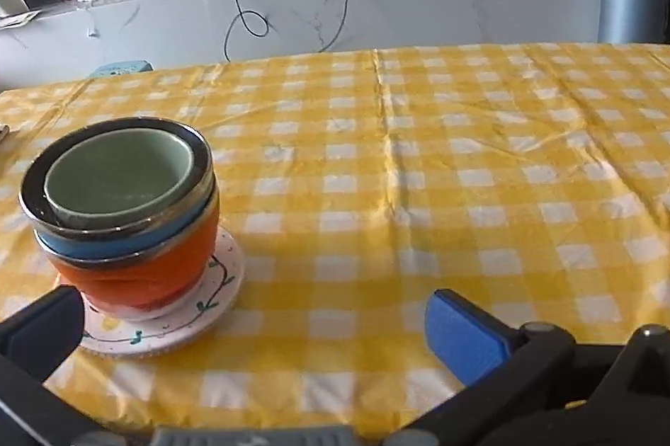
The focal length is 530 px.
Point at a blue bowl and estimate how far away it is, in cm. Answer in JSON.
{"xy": [101, 249], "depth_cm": 28.2}
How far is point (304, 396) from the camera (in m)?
0.282
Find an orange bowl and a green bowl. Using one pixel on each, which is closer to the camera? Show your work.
Orange bowl: pixel (137, 290), depth ≈ 30.6 cm
Green bowl: pixel (113, 178), depth ≈ 34.3 cm
Depths: 30.6 < 34.3
Closer to the camera: orange bowl
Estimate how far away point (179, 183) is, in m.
0.301
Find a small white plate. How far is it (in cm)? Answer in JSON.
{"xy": [200, 306], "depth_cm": 33.8}
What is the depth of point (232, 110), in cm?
60.9
